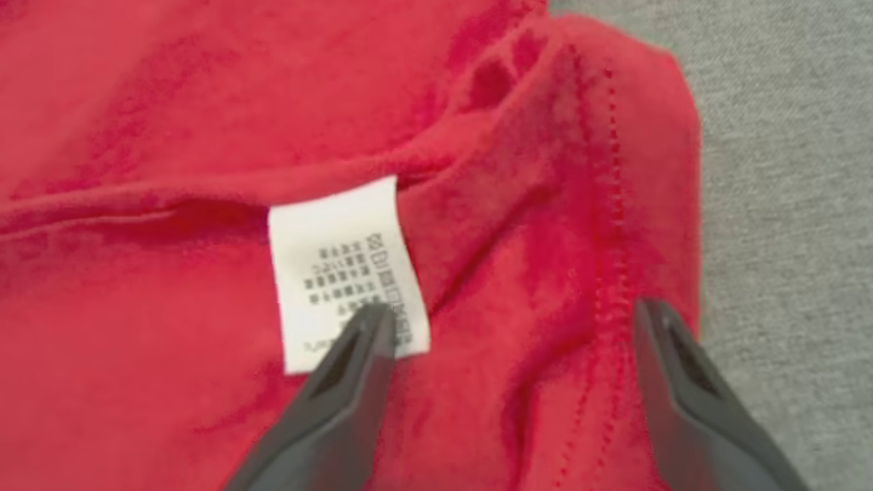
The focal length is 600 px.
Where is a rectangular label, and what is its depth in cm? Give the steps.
Position in the image: (332, 263)
Edge pixels: (277, 286), (411, 264)
Size in the image = √((411 − 277)² + (286 − 264)²) = 136 px
Actual size ≈ 2.6 cm
Depth = focal length × actual size ÷ size in the image = 600 × 2.6 ÷ 136 = 11.5 cm
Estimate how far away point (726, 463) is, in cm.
7.3
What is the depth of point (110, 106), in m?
0.142
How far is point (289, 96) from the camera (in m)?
0.137
